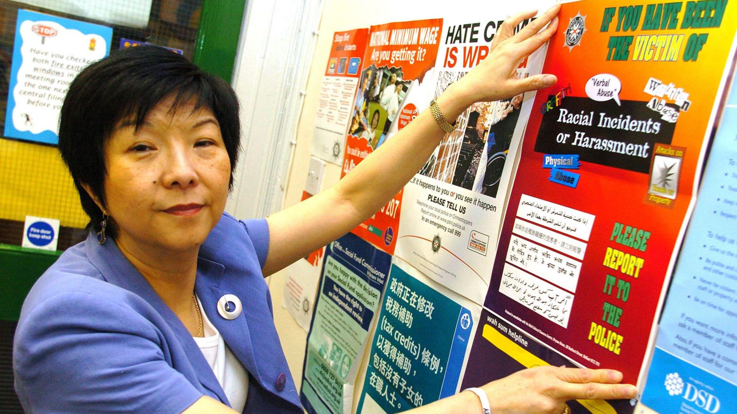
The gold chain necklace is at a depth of 101.7 cm.
